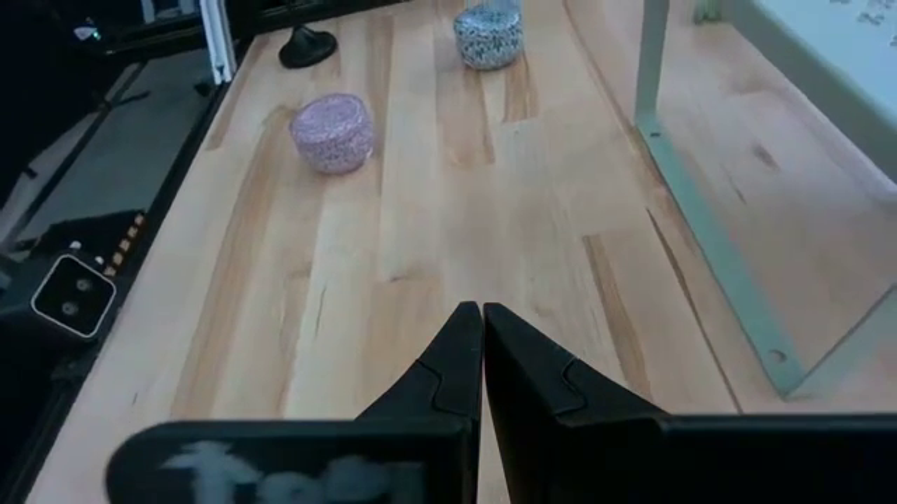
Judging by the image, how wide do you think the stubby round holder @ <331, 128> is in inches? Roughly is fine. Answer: The breadth of the stubby round holder @ <331, 128> is about 2 in.
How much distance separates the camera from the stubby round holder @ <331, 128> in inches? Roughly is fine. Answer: From where the picture was taken, the stubby round holder @ <331, 128> is about 13 in away.
